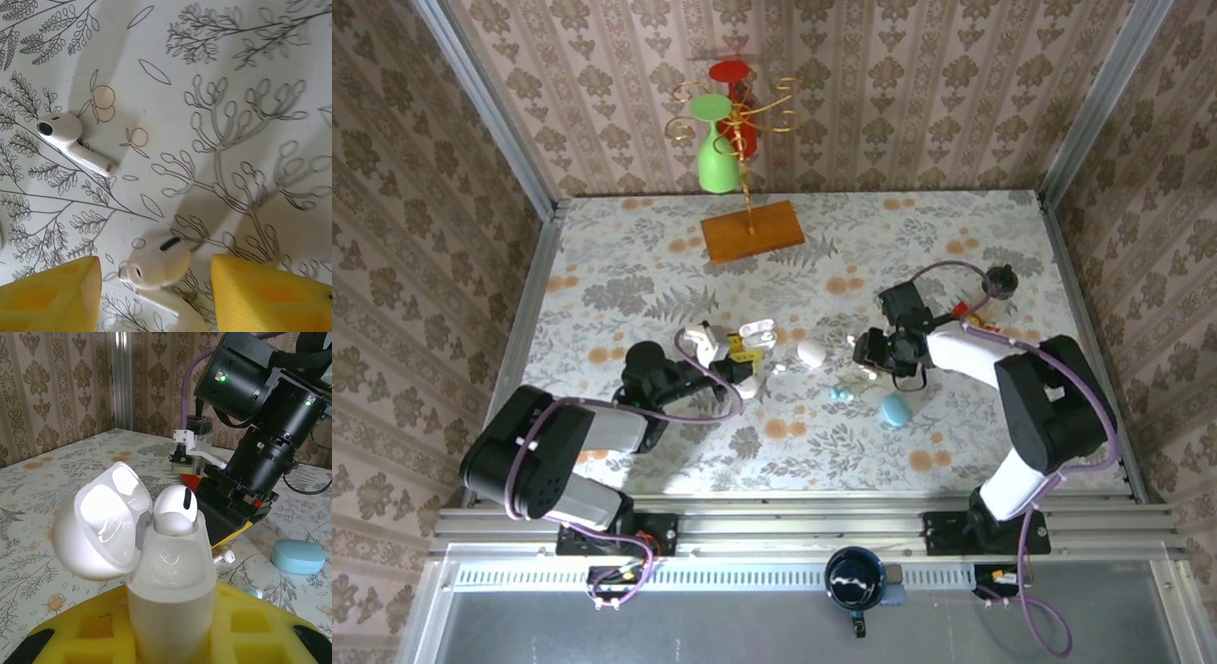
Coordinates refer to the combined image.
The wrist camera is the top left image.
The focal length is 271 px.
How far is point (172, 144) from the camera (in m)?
0.094
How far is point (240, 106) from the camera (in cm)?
8.3
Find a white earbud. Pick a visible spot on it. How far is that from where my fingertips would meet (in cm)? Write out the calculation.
Where the fingertips would meet: at (156, 268), depth ≈ 9.3 cm
White earbud: at (72, 137), depth ≈ 9.7 cm
Ahead = object depth − fingertip depth = 9.7 − 9.3 = 0.4 cm
Right of the fingertips ≈ -3.0 cm
Down from the fingertips ≈ -4.6 cm
Total distance = √(ahead² + right² + down²) = √(0.4² + (-3.0)² + (-4.6)²) = 5.5 cm
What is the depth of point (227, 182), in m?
0.089
